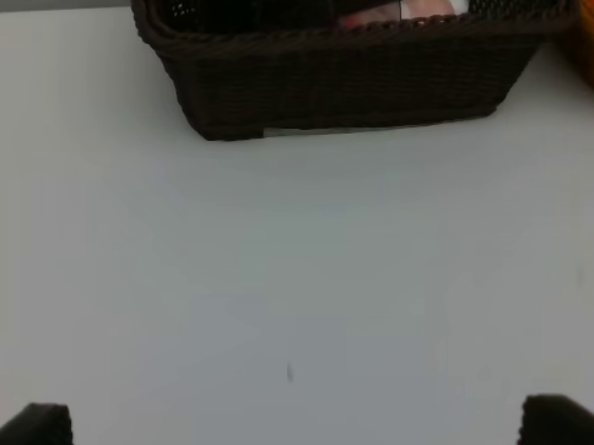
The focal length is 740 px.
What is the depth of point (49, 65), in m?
0.603
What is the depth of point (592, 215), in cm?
51.3
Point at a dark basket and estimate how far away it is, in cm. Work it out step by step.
Location: (343, 79)
Edges: (144, 42), (541, 42)
Apparent size = 541 − 144 = 397 px
True size ≈ 25.9 cm
Depth = focal length × true size / apparent size = 740 × 25.9 / 397 = 48.3 cm
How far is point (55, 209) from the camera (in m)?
0.503
